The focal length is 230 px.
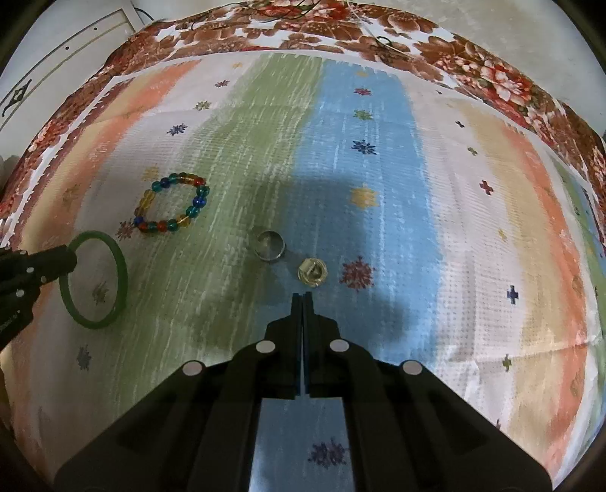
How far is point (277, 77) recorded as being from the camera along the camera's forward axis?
9.96 inches

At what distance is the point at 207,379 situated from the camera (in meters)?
0.063

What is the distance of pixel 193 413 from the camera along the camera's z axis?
0.048 m

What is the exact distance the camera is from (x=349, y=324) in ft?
0.426

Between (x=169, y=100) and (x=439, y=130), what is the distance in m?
0.355

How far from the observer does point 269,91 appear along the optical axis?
0.772ft

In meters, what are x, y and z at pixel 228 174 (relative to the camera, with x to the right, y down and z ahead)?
(-0.062, -0.057, 0.177)

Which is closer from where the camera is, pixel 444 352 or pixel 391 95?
pixel 444 352

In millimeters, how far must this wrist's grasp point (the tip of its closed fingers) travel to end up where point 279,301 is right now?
17

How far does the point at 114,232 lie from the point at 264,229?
138mm

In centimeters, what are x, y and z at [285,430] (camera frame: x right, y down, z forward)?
(-1.1, 10.6, 10.1)

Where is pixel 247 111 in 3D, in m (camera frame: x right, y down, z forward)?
(-0.061, -0.143, 0.216)

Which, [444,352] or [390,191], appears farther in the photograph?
[390,191]

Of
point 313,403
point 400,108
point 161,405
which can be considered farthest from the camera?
point 400,108

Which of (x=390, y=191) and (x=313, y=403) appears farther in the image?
(x=390, y=191)

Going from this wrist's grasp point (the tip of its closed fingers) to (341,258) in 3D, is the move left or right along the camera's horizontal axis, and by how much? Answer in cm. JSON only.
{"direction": "right", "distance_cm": 2.3}

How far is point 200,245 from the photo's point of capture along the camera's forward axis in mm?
151

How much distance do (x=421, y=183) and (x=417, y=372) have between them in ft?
0.531

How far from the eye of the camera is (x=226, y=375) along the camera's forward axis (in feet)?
0.209

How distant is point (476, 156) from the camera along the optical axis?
8.12 inches

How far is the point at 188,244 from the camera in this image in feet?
0.494

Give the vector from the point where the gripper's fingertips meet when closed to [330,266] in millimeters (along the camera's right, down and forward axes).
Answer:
(16, -23, 17)

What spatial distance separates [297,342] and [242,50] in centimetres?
48.0

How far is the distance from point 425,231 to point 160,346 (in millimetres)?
201

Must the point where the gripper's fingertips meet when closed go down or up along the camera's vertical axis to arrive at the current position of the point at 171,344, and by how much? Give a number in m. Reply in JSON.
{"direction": "down", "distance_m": 0.026}

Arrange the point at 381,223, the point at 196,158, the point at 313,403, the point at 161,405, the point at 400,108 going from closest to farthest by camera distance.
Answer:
the point at 161,405 → the point at 313,403 → the point at 381,223 → the point at 196,158 → the point at 400,108

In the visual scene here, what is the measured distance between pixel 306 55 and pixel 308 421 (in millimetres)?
456
